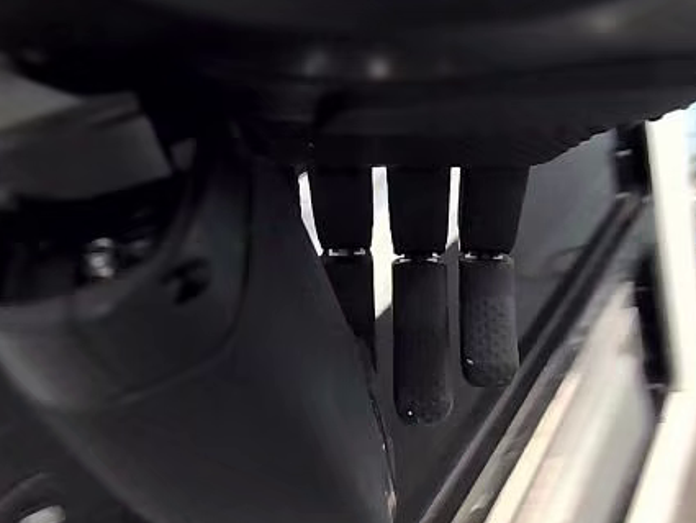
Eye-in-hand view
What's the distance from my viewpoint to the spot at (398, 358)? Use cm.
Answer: Maybe 13.0 cm.
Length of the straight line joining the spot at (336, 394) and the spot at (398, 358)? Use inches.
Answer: Looks like 2.2 in.
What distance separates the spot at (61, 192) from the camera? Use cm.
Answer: Maybe 5.4 cm.
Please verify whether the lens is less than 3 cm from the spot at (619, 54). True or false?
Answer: False.
